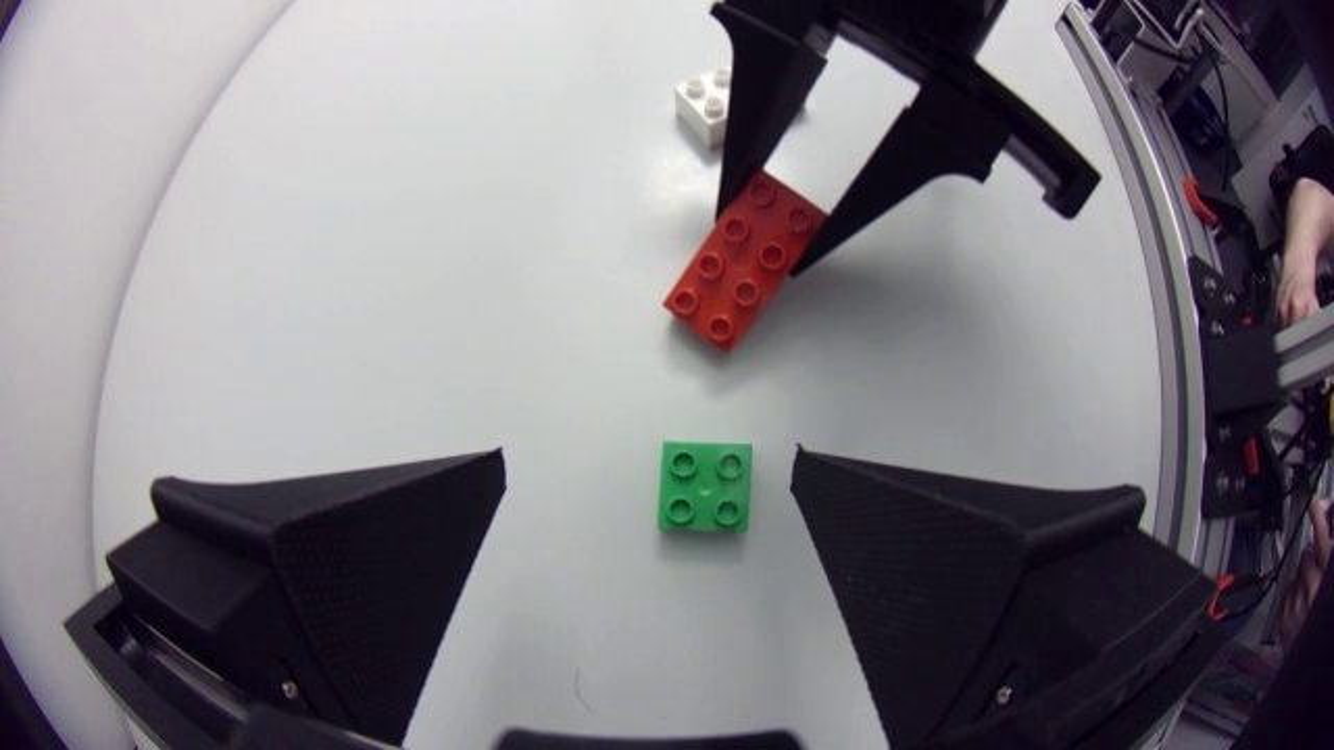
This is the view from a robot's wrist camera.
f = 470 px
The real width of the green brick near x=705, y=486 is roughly 3 cm.
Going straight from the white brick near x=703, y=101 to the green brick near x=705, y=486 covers 17 cm.
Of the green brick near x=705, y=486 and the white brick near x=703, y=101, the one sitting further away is the white brick.
